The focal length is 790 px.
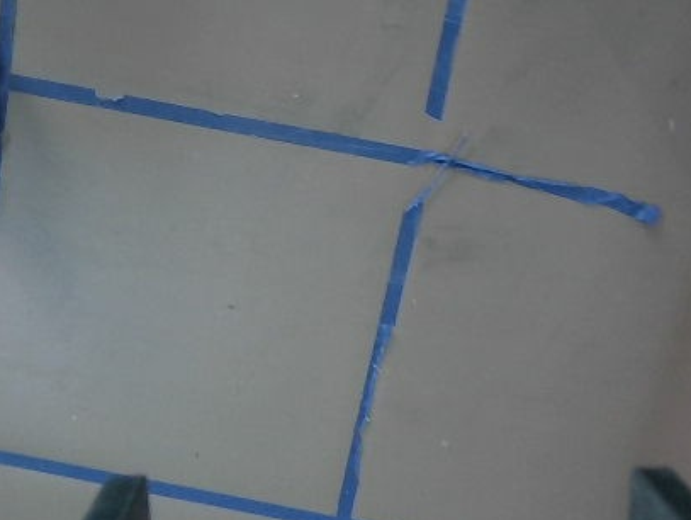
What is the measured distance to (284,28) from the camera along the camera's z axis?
1.379 feet

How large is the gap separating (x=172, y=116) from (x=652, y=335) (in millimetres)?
302

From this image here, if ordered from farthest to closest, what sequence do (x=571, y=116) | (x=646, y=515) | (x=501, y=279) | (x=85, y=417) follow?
(x=85, y=417), (x=501, y=279), (x=571, y=116), (x=646, y=515)

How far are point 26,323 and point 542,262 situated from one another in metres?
0.308

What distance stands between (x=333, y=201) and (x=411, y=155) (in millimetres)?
51

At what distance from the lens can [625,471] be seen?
1.602ft

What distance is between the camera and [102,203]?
45.2 cm

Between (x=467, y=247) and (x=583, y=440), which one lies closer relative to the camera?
(x=467, y=247)

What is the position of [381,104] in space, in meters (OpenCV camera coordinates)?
(0.020, -0.086, 0.430)

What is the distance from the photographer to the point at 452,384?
0.476 m

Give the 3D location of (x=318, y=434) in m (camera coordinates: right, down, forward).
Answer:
(-0.017, 0.106, 0.488)

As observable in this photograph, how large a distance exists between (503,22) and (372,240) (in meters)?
0.139

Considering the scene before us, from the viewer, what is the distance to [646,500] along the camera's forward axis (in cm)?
14.2

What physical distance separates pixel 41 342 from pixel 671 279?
372mm

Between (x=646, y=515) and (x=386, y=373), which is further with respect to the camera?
(x=386, y=373)

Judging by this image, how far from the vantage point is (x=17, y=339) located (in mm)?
477

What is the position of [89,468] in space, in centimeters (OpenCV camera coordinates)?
(-16.1, 13.0, 50.0)

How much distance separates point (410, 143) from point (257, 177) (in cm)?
8.8

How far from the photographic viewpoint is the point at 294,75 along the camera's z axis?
0.427 metres

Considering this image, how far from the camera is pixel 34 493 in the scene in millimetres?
506

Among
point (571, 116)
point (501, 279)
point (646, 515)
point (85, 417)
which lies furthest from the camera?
point (85, 417)

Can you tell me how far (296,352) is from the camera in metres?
0.474

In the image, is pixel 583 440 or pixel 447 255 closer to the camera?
pixel 447 255
